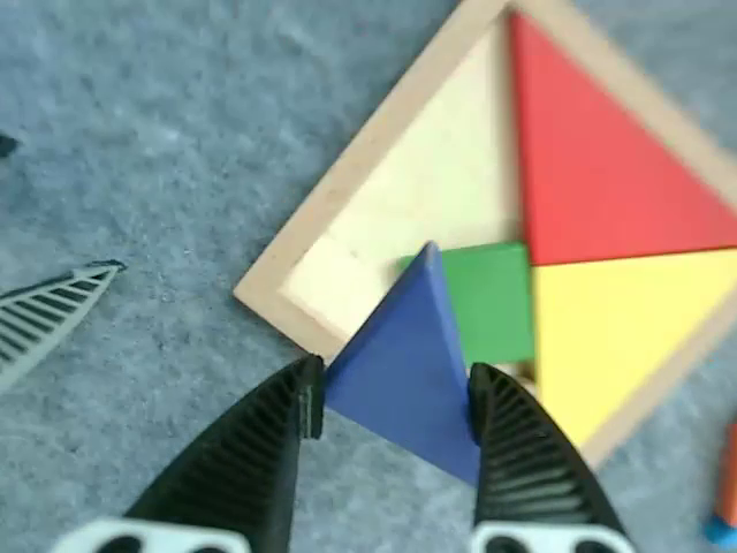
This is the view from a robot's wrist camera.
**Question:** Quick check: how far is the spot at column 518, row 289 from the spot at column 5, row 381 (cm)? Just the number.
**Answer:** 13.0

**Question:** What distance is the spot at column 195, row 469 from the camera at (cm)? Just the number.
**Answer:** 8.5

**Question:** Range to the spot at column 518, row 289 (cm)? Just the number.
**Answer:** 15.1

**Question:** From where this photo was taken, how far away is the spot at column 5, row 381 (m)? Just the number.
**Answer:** 0.115

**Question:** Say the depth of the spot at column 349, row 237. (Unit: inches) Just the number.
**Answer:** 6.1

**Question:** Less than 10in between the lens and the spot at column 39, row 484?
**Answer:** Yes

